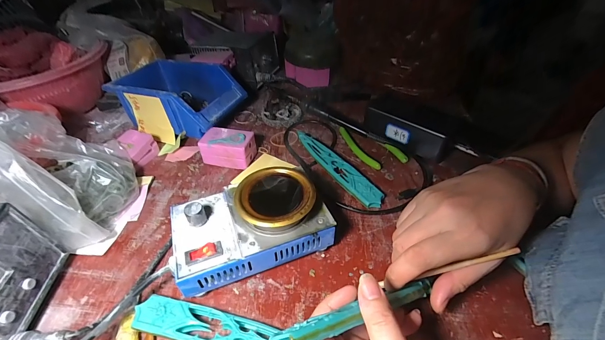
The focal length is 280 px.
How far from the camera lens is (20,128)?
30.9cm

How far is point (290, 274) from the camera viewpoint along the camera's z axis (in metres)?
0.283

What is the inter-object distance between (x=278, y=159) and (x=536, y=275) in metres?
0.310

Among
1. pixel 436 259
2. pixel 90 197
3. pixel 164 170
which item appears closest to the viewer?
pixel 436 259

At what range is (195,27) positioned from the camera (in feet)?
2.281

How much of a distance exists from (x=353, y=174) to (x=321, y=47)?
11.45 inches

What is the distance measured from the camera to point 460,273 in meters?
0.229

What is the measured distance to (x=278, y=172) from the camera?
11.98 inches

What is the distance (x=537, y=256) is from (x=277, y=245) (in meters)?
0.228

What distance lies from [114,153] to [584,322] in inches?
19.52

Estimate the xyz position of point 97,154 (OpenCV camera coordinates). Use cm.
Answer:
(-26.4, -2.1, 36.2)

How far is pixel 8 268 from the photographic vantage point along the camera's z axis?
9.08 inches

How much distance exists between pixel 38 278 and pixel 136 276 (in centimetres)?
7.8

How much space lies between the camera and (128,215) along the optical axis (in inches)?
13.26

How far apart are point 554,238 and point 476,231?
3.93 inches

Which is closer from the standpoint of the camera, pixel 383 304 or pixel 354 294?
pixel 383 304

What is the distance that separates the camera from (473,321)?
0.249 meters

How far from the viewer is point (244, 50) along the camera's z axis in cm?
51.8

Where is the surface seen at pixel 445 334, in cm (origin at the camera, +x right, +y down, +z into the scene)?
(12.3, 14.2, 24.2)

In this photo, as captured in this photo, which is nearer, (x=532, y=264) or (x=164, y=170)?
(x=532, y=264)

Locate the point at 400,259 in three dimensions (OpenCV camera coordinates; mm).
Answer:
(75, 68, 215)

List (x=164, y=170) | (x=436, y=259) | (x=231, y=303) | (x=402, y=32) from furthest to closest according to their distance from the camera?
(x=402, y=32), (x=164, y=170), (x=231, y=303), (x=436, y=259)

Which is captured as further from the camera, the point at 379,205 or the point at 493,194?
the point at 379,205
